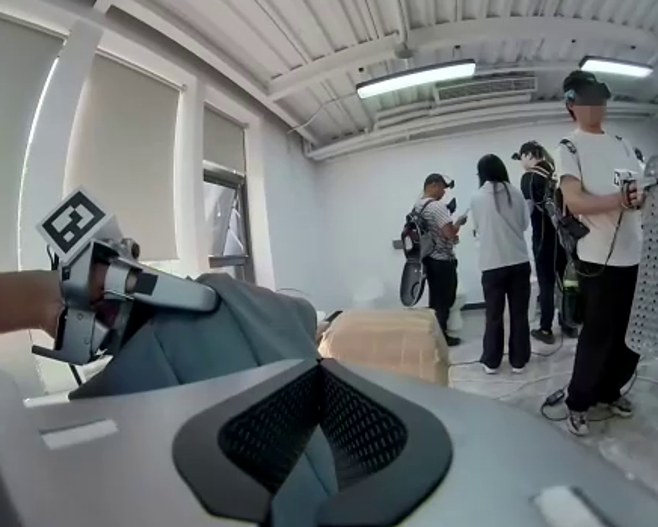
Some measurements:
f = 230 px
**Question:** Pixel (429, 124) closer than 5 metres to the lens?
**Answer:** yes

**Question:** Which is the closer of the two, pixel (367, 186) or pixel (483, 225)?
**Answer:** pixel (483, 225)

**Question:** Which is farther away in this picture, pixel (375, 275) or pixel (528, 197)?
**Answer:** pixel (375, 275)

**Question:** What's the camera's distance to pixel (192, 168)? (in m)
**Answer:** about 1.38 metres

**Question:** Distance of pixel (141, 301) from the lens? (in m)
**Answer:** about 0.16 metres

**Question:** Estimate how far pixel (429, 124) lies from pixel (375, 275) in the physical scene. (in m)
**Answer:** about 2.14 metres

